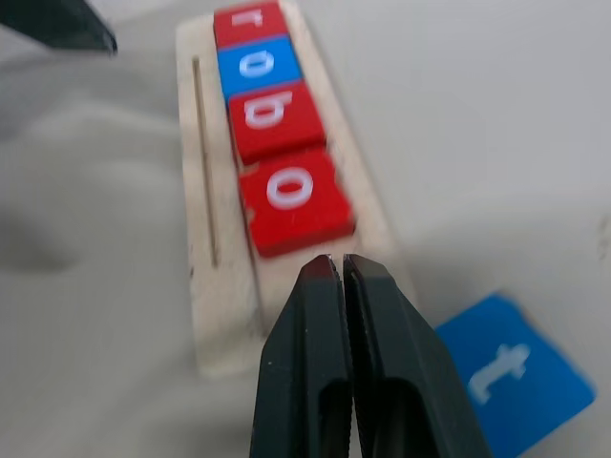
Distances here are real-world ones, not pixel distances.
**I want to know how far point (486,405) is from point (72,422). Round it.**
Looks like 10 cm.

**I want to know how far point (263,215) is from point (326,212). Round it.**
Looks like 2 cm.

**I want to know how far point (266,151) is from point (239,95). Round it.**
Looks like 3 cm.

